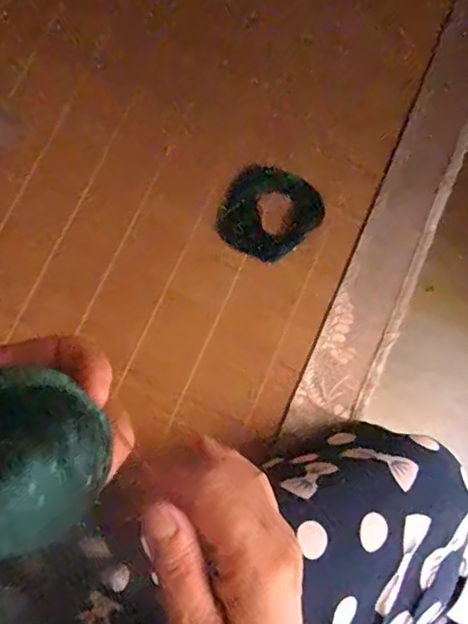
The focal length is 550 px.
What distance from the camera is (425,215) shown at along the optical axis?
547 mm

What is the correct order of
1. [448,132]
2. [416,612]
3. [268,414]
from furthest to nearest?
[448,132]
[268,414]
[416,612]

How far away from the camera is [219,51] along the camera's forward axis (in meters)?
0.526

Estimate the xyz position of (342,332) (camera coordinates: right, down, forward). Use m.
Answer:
(0.103, 0.019, 0.522)

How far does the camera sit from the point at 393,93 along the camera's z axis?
1.843 ft

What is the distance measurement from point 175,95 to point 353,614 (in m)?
0.481

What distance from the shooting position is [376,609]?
1.313 ft

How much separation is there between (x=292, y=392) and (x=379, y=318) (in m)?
0.109

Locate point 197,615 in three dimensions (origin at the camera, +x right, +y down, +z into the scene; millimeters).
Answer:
(-15, 127, 231)

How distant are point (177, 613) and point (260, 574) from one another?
0.129ft

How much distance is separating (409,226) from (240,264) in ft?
0.569

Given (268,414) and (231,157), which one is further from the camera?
(231,157)

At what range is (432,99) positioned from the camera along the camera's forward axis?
1.838ft

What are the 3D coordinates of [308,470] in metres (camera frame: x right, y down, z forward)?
(0.058, 0.124, 0.430)

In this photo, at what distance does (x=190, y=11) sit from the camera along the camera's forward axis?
490 millimetres

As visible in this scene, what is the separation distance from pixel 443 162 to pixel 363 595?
408 mm

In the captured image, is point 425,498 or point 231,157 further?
point 231,157

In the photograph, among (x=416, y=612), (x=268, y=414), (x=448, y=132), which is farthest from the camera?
(x=448, y=132)

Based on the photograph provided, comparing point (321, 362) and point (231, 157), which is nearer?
point (321, 362)

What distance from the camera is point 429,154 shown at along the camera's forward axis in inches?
22.08

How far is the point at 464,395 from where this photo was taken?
990 mm

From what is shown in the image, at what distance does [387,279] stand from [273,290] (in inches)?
4.37

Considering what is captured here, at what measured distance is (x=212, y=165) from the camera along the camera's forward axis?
1.905 feet
